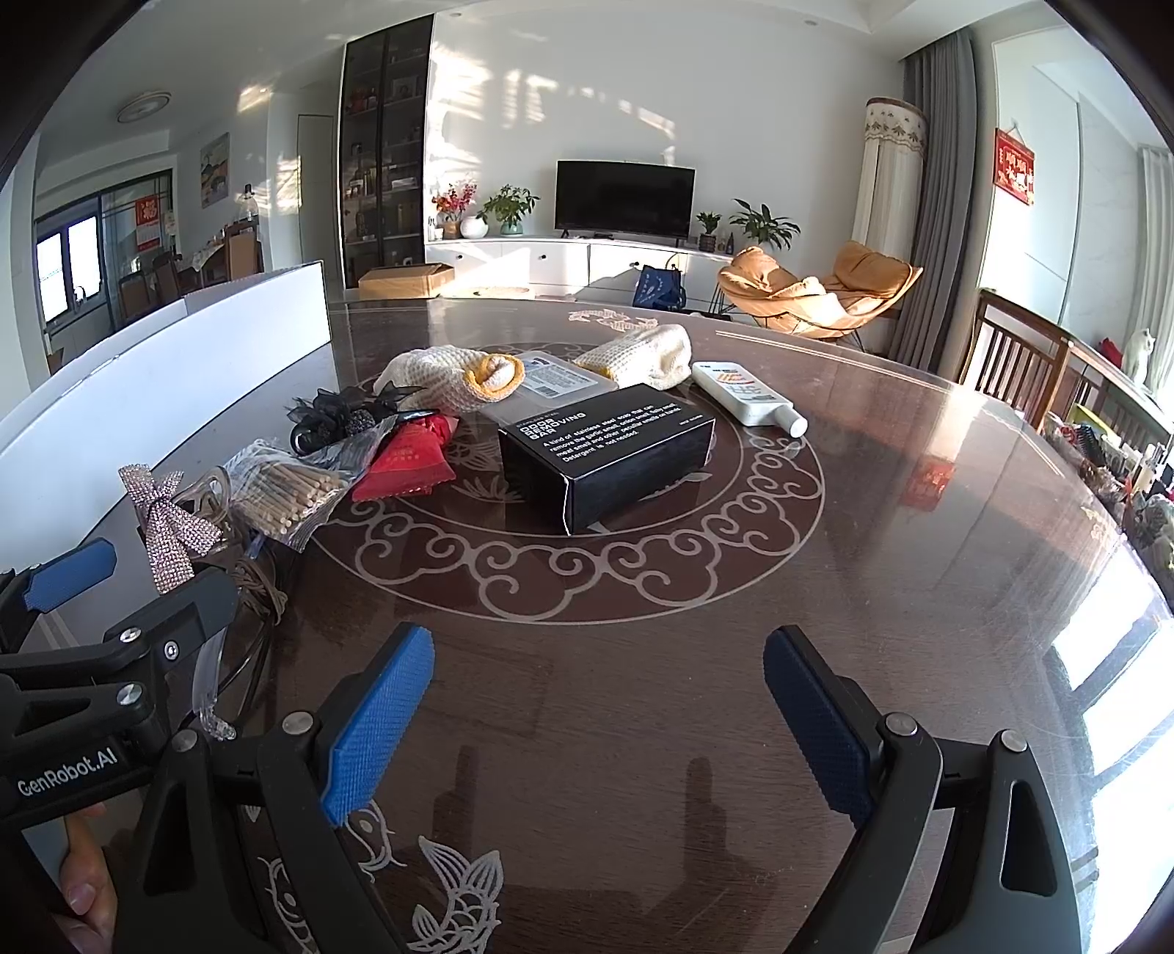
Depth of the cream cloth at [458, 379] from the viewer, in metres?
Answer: The depth is 0.219 metres.
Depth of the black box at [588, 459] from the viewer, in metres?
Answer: The depth is 0.195 metres.
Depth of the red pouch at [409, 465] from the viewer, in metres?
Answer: The depth is 0.178 metres.
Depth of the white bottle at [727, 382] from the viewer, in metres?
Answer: The depth is 0.330 metres.
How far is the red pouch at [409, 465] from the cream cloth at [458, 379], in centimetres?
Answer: Straight line: 6.4 centimetres.
